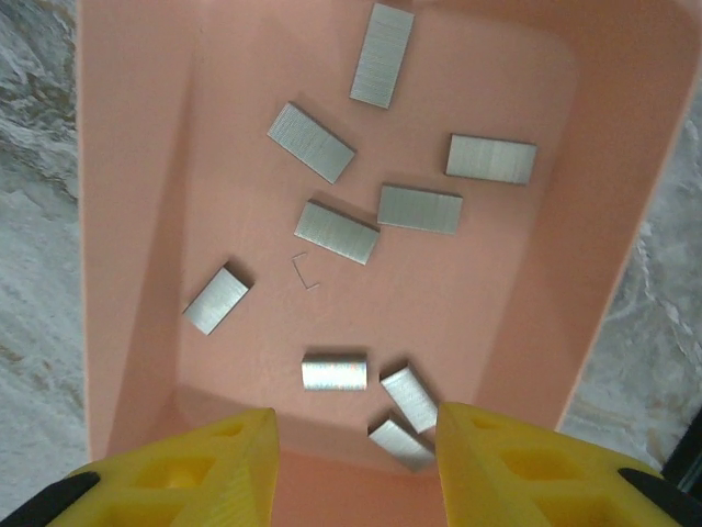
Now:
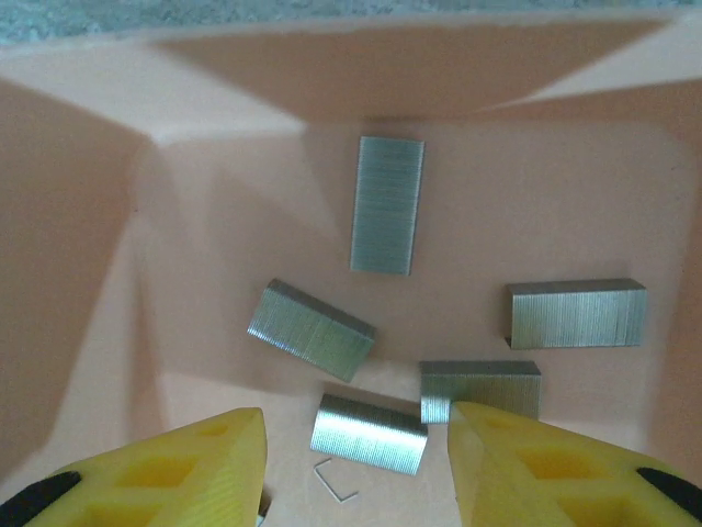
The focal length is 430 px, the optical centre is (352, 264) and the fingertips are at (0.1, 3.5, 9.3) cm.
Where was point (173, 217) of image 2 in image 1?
[228, 39]
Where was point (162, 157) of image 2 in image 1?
out of view
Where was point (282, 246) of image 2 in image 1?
[303, 75]
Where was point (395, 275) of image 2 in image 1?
[378, 106]
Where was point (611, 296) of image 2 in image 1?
[513, 150]
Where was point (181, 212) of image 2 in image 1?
[234, 36]
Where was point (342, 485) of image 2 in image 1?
[310, 275]
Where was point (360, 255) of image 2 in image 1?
[358, 88]
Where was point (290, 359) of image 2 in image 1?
[292, 159]
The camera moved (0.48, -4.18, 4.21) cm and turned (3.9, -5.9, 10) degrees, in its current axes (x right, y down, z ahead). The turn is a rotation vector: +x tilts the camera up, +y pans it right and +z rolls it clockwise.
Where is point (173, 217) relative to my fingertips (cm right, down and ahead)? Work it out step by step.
Match in image 1: (228, 39)
Lens distortion: small
With the camera's turn undone = (228, 39) rotated by (-3.9, 5.9, -10) degrees = (245, 100)
Parallax in y = 100 - 217 = -117 px
Pixels from centre = 100 - 264 = -164 px
Depth = (focal length * move down - pixels from centre * move ahead) / parallax = (430 * (-4.18) - (-164) * 4.21) / (-117) = (-1797.4 - (-690.44)) / (-117) = -1106.96 / (-117) = 9.5 cm
Right of the camera = (x - centre x) * depth / focal length = (173 - 352) * 9.5 / 430 = -4.0 cm
Down from the camera = (y - centre y) * depth / focal length = (217 - 264) * 9.5 / 430 = -1.0 cm
From the fingertips = (right, down, depth) - fingertips = (-4.0, -1.0, 9.5) - (0.1, 3.5, 9.3) = (-4.1, -4.5, 0.2) cm
Between the fingers? no
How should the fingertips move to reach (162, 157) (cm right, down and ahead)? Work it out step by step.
Match in image 1: out of view, so can't triangulate
Estimated depth ~ 9.0 cm
Right of the camera = (x - centre x) * depth / focal length = (162 - 352) * 9.0 / 430 = -4.0 cm
Down from the camera = (y - centre y) * depth / focal length = (157 - 264) * 9.0 / 430 = -2.2 cm
From the fingertips = (right, down, depth) - fingertips = (-4.0, -2.2, 9.0) - (0.1, 3.5, 9.3) = (-4.1, -5.7, -0.3) cm
Between the fingers? no
